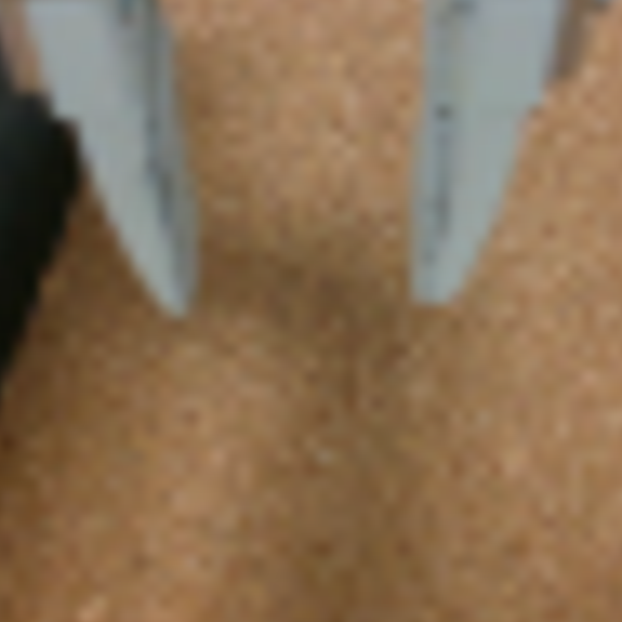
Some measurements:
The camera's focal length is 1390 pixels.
In the actual world, point 562,311 is how far from point 231,562? Roughly is fine. About 4 inches
Less than 23 inches between the lens and point 59,443? Yes
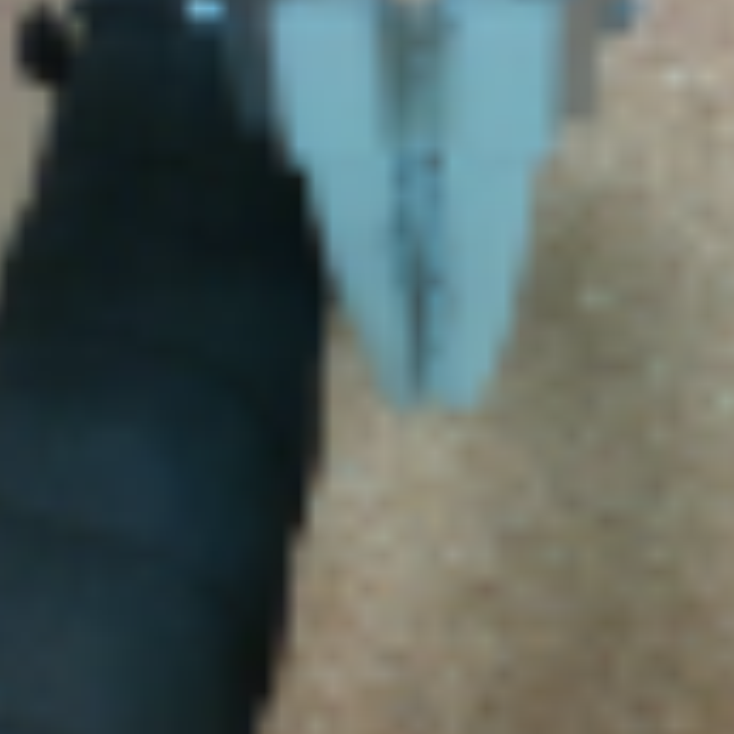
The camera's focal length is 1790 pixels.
In the actual world, point 571,708 is how far from point 640,128? Roughly is fine. About 5 inches
Less than 30 inches between the lens and point 384,435? Yes
